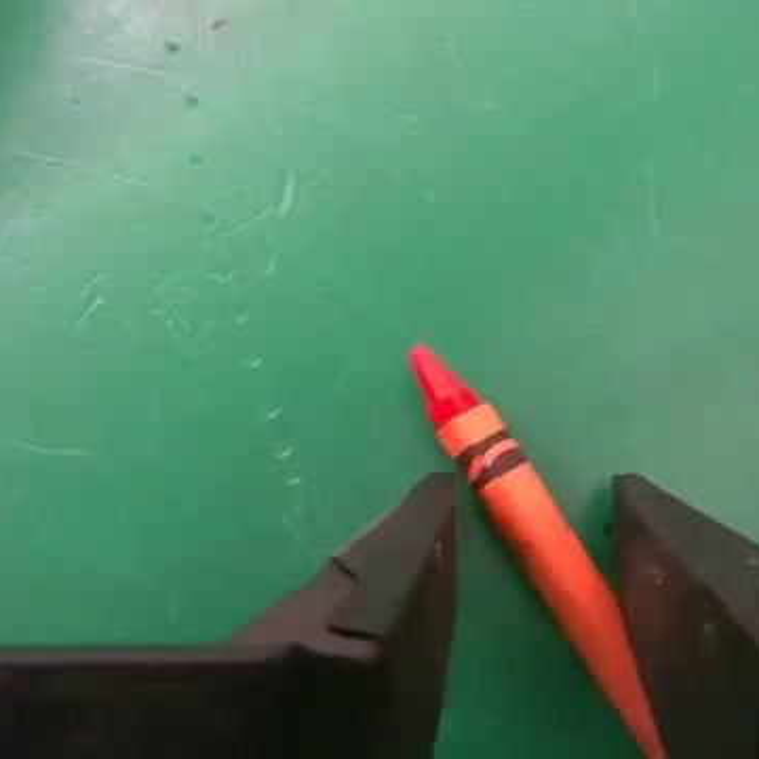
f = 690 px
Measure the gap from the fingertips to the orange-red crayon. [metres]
The gap is 0.007m.
